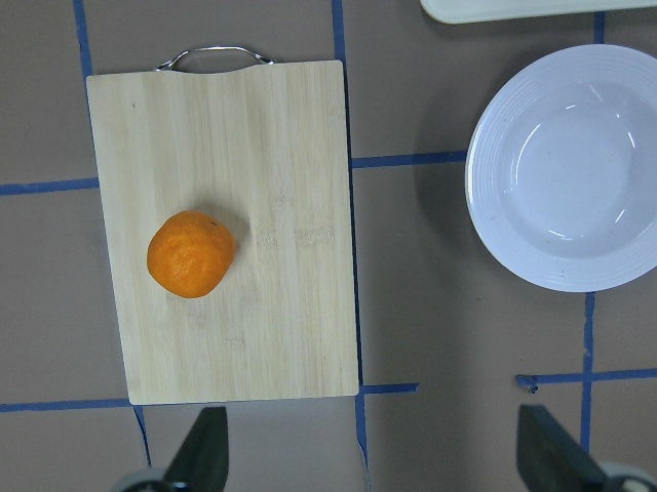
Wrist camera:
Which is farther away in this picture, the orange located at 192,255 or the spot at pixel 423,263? The farther one is the spot at pixel 423,263.
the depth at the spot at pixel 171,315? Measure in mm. Somewhere near 483 millimetres.
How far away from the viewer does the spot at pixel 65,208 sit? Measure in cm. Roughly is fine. About 47 centimetres.
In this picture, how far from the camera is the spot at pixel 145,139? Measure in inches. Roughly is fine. I'd say 18 inches.
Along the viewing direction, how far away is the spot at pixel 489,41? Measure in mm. About 441 millimetres.
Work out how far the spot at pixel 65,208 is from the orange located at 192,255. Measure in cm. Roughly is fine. Roughly 17 centimetres in a straight line.
